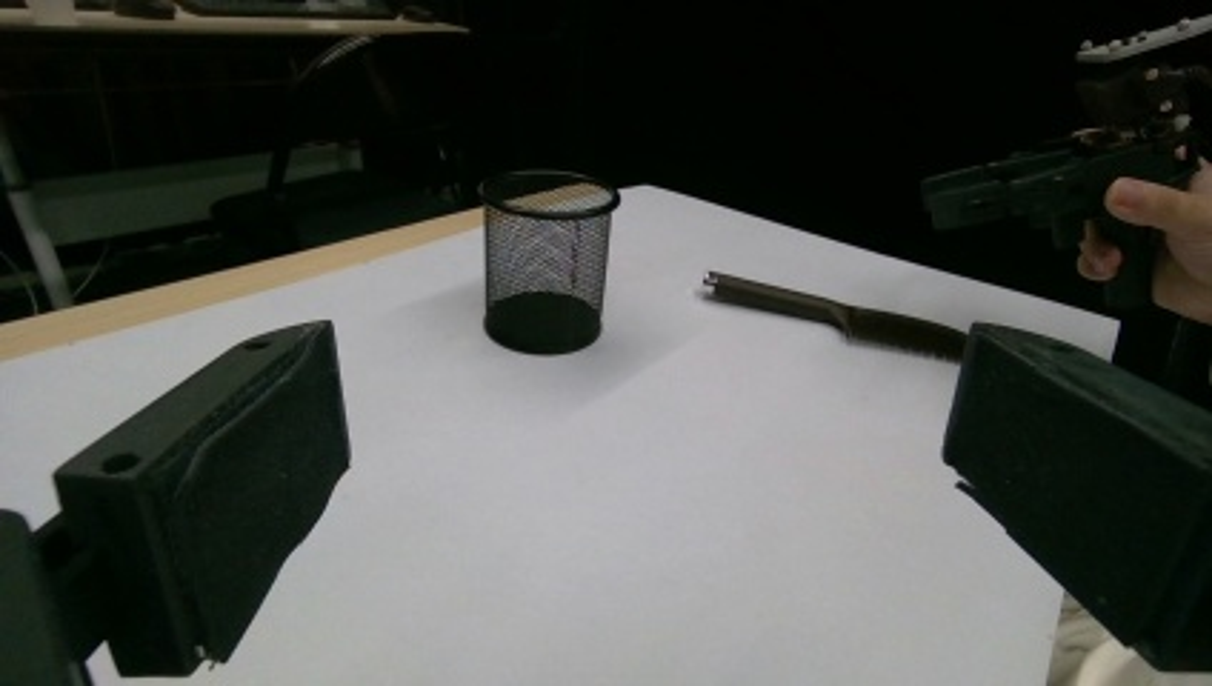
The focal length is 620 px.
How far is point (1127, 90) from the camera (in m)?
0.355
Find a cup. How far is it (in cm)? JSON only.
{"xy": [561, 250], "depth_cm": 37.5}
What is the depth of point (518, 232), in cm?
37.0
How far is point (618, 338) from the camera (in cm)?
44.1
